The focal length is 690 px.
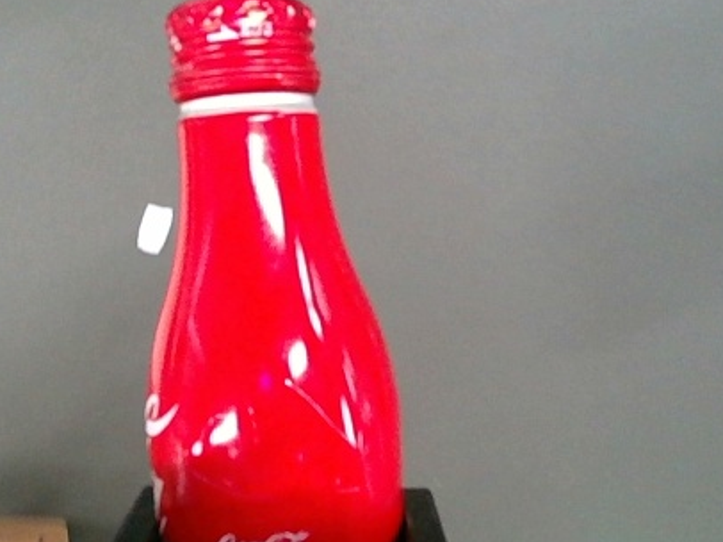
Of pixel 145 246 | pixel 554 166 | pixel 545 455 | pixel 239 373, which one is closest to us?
pixel 239 373

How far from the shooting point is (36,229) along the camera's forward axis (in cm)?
43.7

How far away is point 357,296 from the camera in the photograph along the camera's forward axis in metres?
0.13

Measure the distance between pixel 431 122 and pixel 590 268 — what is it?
0.531ft

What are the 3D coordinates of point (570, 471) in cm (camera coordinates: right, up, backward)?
(16.7, -16.1, -55.7)

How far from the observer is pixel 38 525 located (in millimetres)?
489

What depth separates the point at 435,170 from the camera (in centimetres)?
47.1

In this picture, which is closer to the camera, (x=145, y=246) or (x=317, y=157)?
(x=317, y=157)

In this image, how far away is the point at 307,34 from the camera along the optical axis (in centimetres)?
12.1

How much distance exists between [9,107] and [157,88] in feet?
0.30

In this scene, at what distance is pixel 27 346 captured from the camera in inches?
17.97

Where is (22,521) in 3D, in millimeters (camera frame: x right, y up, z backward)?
(-252, -186, -489)

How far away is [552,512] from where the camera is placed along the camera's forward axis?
0.56 m

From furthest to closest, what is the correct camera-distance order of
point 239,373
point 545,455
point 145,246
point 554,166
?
point 545,455 → point 554,166 → point 145,246 → point 239,373

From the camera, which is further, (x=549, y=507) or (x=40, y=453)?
(x=549, y=507)

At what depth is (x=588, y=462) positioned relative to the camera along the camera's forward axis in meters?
0.56

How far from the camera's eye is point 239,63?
114 millimetres

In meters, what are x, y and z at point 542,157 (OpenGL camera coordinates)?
(0.124, 0.078, -0.481)

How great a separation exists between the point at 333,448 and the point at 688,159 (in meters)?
0.46

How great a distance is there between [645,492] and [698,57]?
0.34 metres

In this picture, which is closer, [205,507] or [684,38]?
[205,507]

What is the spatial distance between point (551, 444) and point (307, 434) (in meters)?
0.47

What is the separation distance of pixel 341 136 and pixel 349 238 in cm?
6.9
